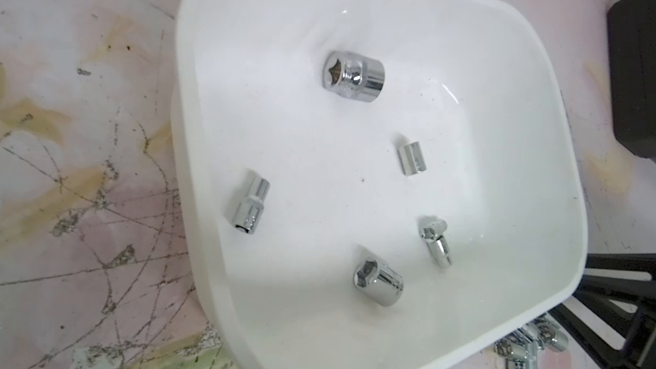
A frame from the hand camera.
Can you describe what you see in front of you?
I see a white plastic tub with a handful of shiny metal pieces, including sockets, scattered across its bottom. It sits on a pale, worn surface with dark scratches and yellowish patches. Black gripper parts show at the right, with more shiny metal pieces near the bottom right corner outside the tub.
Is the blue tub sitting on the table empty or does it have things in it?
The tub is white, not blue, and has things in it.
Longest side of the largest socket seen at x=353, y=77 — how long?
1.5 inches.
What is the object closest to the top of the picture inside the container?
It is a shiny metal socket, the kind used with a ratchet wrench.
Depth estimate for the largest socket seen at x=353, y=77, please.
8.3 inches.
